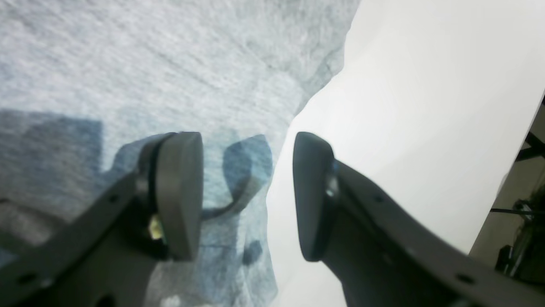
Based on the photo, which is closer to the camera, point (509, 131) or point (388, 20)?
point (388, 20)

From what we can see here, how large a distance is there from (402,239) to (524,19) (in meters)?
0.329

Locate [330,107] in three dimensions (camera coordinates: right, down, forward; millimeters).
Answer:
(36, -29, 194)

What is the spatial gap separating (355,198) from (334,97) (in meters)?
0.128

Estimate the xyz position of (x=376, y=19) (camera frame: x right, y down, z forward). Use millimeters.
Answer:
(65, -83, 196)

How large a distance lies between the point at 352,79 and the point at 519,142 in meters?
0.266

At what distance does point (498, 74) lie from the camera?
282 mm

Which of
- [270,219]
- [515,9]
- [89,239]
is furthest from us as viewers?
[515,9]

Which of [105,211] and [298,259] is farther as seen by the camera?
[298,259]

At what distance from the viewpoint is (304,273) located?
0.220 m

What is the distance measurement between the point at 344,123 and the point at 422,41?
86mm

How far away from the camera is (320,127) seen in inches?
7.62

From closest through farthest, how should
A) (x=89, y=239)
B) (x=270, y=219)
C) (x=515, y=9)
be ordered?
(x=89, y=239), (x=270, y=219), (x=515, y=9)

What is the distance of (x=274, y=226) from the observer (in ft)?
0.633

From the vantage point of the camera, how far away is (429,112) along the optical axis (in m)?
0.246

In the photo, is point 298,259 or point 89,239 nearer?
point 89,239

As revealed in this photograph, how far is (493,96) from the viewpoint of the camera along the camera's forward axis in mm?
288

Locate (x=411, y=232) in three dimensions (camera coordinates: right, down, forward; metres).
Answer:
(0.030, 0.017, 0.064)

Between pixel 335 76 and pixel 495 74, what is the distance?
0.186m

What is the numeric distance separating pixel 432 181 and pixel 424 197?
0.016 metres

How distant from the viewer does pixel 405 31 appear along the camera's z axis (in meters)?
0.211

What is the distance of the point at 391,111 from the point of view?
223 mm

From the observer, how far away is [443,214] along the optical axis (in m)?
0.297
